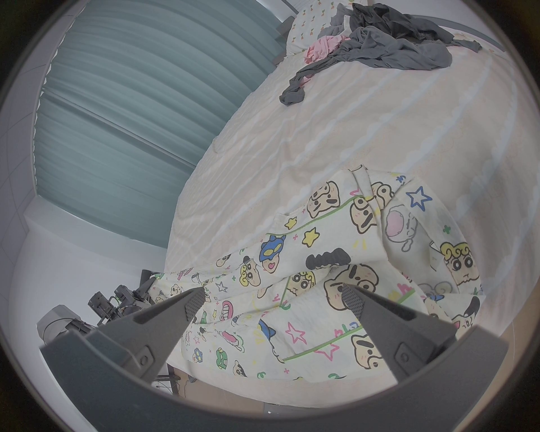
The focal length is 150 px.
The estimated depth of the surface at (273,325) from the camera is 0.138 m.
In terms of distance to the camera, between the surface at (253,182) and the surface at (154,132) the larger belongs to the surface at (154,132).
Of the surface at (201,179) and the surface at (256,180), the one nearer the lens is the surface at (256,180).
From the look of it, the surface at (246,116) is 0.665 m from the camera.
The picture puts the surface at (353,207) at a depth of 0.129 m.
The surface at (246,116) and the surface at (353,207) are 0.771 m apart.
